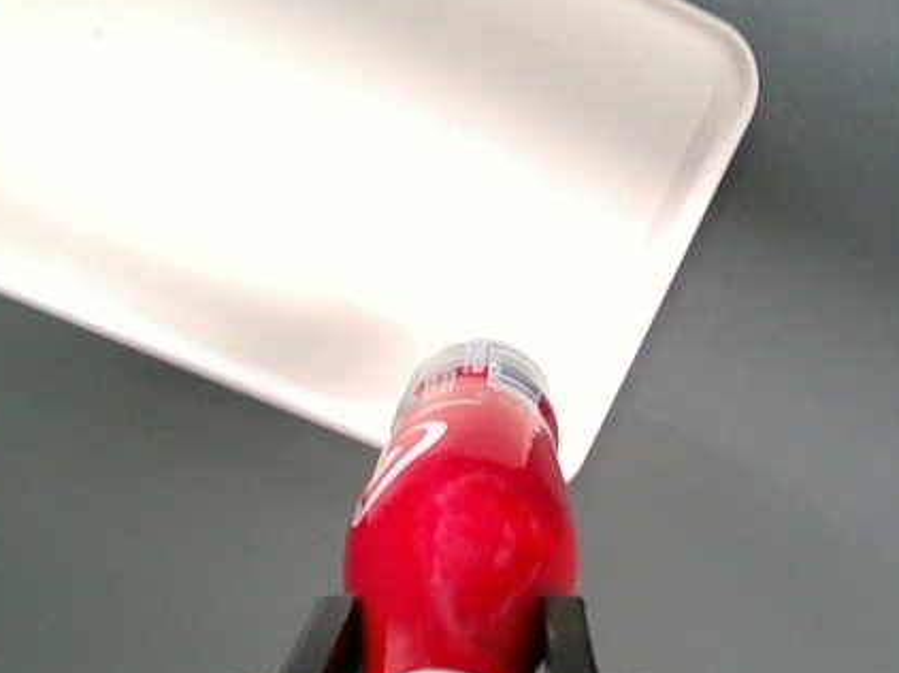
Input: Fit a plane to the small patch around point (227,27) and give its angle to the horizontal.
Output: Roughly 0 deg
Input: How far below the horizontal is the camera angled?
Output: Roughly 78 deg
